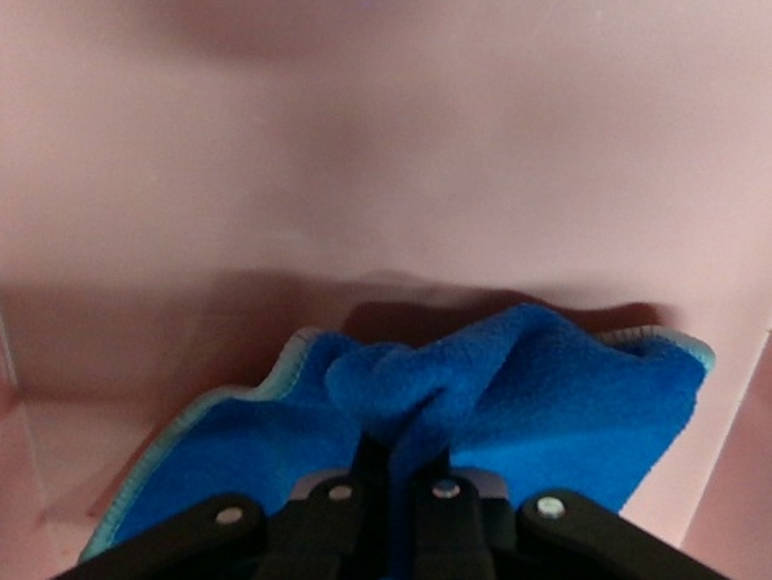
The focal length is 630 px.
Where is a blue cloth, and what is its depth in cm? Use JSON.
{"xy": [536, 401], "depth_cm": 14.5}
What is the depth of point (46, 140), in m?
0.145
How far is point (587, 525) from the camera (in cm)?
10.4
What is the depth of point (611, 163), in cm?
16.1
